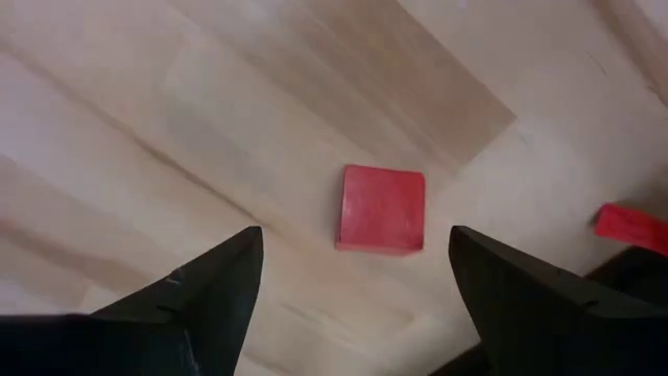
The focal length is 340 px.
Is the distance from the camera to the point at (459, 266) greater than the distance to the point at (456, 183)?
1. Yes 2. No

2

Kindly provide the distance between the point at (78, 266) and the point at (459, 266).
1. 6.9 in 2. 4.7 in

1

what depth is the point at (78, 266) at
1. 6.5 in 2. 3.8 in

1

Quick one: the point at (371, 326) or the point at (522, 221), which is farther out from the camera?
1. the point at (522, 221) 2. the point at (371, 326)

2

Work out how far the point at (637, 98) is from the camera's viewpoint.
1. 4.4 in 2. 2.8 in

1

Where along the depth axis is the point at (259, 135), counting from the camera?
1. 10.4 in 2. 5.0 in 3. 7.2 in

2

In three-dimensional space, how far apart are the point at (637, 98) and the point at (522, 221)?
1. 2.2 in 2. 1.1 in

1

